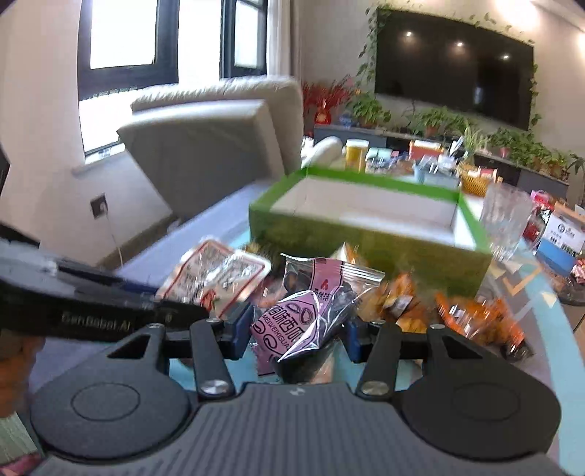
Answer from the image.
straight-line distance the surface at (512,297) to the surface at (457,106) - 245 cm
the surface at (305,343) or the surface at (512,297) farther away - the surface at (512,297)
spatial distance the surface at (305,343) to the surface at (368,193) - 38 cm
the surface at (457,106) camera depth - 194 cm
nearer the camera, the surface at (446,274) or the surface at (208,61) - the surface at (446,274)
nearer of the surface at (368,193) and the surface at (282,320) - the surface at (282,320)
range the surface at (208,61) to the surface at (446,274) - 201 cm
